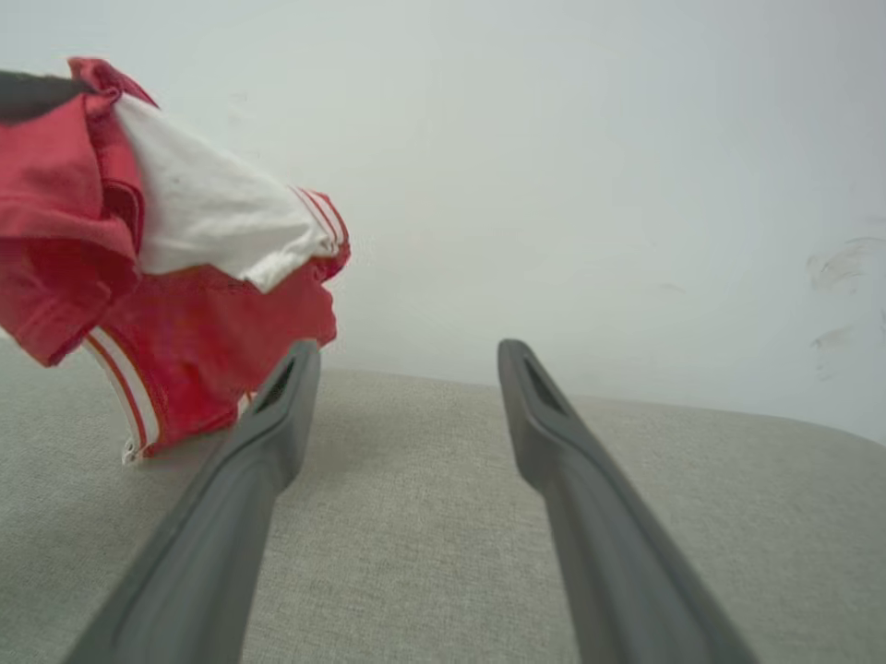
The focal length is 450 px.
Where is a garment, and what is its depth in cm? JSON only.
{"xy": [149, 339], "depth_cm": 26.3}
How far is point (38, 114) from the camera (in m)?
0.168
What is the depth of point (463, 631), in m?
0.215
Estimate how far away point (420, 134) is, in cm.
53.5
